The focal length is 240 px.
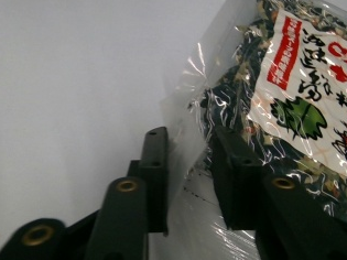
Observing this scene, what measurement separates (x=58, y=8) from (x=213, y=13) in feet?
0.36

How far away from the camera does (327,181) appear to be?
12.1 cm

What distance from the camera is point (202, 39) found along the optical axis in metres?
0.17

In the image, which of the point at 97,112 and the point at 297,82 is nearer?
the point at 97,112

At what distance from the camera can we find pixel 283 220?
0.06 m

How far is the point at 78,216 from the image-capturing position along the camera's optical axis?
97mm

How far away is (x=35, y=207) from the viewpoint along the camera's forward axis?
3.71 inches

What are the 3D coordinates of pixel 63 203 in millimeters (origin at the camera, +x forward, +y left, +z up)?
(98, 46, -30)

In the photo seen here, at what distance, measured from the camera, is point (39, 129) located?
108 mm

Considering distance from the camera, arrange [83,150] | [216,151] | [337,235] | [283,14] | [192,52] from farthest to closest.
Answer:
[283,14] → [192,52] → [83,150] → [216,151] → [337,235]

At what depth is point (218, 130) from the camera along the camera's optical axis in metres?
0.09

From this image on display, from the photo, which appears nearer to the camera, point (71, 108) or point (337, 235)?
point (337, 235)

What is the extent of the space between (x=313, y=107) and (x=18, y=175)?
0.15 metres

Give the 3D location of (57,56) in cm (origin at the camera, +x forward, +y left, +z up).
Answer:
(12.9, 6.3, 4.0)

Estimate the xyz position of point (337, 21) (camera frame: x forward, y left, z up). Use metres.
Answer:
(0.200, -0.136, 0.090)

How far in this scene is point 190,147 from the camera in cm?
9.2

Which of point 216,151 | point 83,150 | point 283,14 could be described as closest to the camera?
point 216,151

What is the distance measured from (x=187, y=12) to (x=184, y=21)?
11mm

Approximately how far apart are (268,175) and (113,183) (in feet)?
0.15

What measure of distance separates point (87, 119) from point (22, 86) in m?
0.04

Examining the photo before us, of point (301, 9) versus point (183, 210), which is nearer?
point (183, 210)

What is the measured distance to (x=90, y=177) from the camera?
105 mm

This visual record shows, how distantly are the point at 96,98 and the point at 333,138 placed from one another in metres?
0.13
